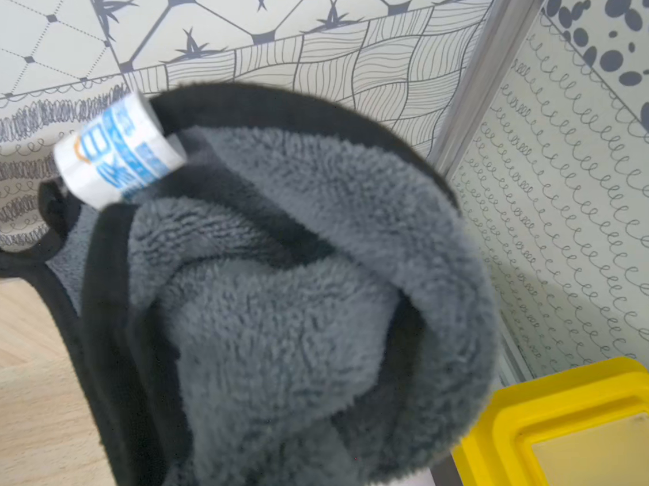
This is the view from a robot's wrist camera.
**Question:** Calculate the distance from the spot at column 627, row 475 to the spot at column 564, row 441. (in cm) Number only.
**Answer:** 4.1

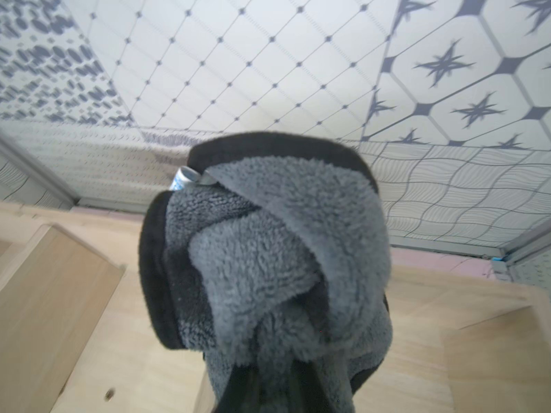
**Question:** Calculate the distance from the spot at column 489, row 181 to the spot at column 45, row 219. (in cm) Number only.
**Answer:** 61.6

